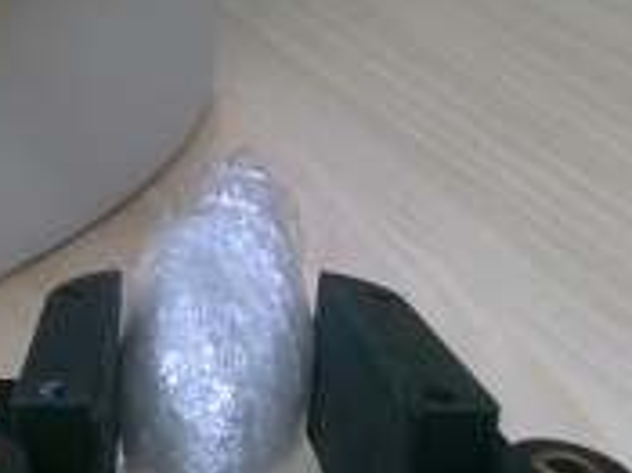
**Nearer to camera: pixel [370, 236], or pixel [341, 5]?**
pixel [370, 236]

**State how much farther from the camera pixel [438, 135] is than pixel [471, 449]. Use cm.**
14.9

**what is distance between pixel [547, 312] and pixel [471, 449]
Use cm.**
12.8

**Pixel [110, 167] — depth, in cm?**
18.5

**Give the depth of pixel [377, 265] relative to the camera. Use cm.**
19.9

